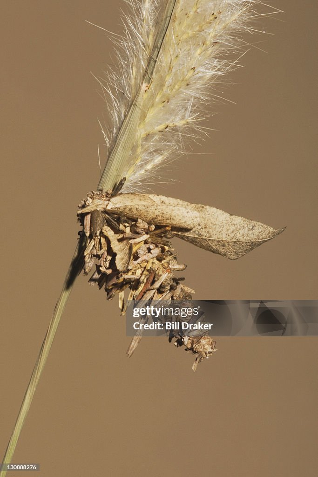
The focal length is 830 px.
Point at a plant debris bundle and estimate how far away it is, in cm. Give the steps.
Position in the image: (152, 251)
Edges: (86, 242), (279, 233)
Size in the image = √((279 − 86)² + (242 − 233)²) = 193 px
Real size ≈ 3.6 cm
Depth = focal length × real size ÷ size in the image = 830 × 3.6 ÷ 193 = 15.5 cm
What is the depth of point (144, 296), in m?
0.15
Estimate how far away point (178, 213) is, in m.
0.15
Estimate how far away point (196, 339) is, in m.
0.16
